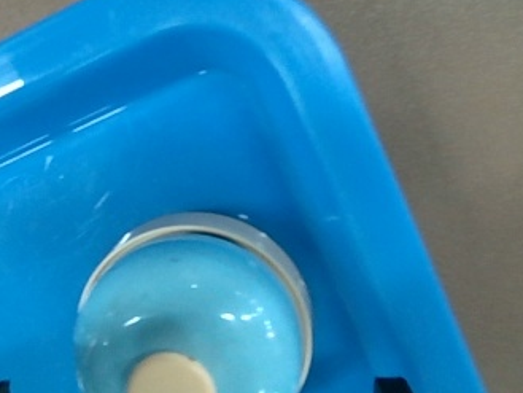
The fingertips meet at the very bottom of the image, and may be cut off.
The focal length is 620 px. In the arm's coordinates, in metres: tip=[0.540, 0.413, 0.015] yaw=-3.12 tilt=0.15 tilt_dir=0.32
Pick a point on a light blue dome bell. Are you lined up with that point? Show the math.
Light blue dome bell: pixel (194, 338)
Where the gripper would land: (192, 390)
Gap right in the picture ≈ 0.006 m
Gap up in the picture ≈ 0.025 m
Picture right, in the arm's axes = (cos(yaw), sin(yaw)) = (cos(-3.12), sin(-3.12)) = (-1.000, -0.022)
Picture up, in the arm's axes = (-sin(yaw), cos(yaw)) = (0.022, -1.000)
Move = gap right × picture right + gap up × picture up = 0.006 × (-1.000, -0.022) + 0.025 × (0.022, -1.000) = (-0.005, -0.025) m
Goal = tip + move = (0.540, 0.413) + (-0.005, -0.025) = (0.535, 0.388) m
Distance to move = √((-0.005)² + (-0.025)²) = 0.025 m
Lined up (within 0.02 m)? 0.025 ≥ 0.02, so no
